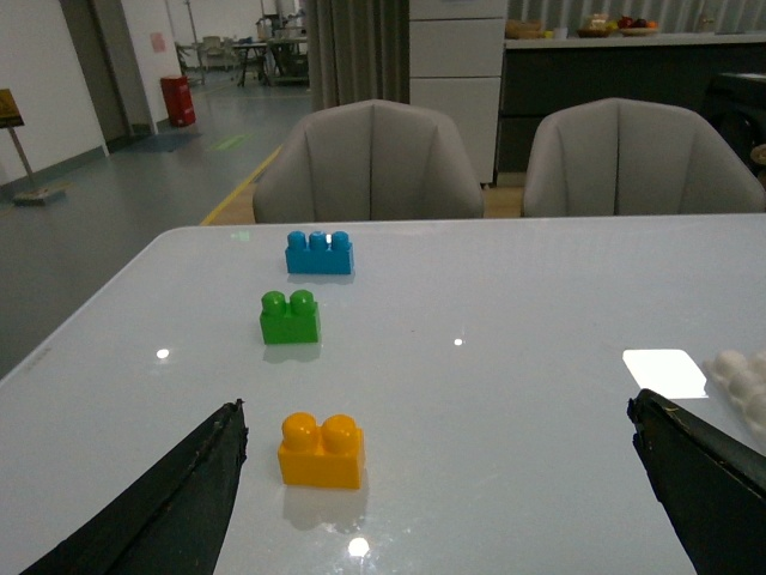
**Need depth of the yellow block at <321, 451> from the camera.**
Depth: 369 mm.

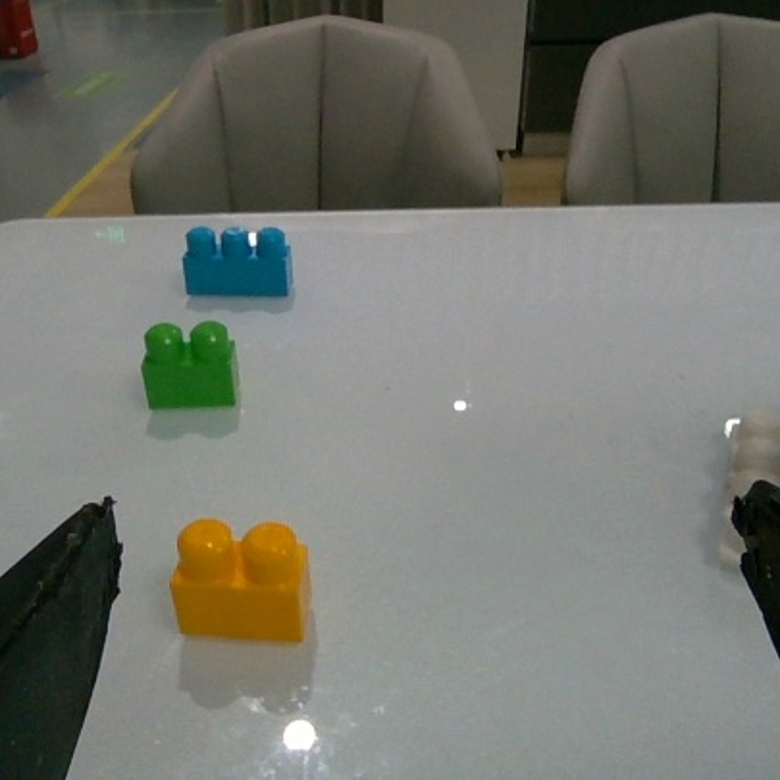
**Need depth of the yellow block at <237, 580> from the camera.**
Depth: 368 mm.

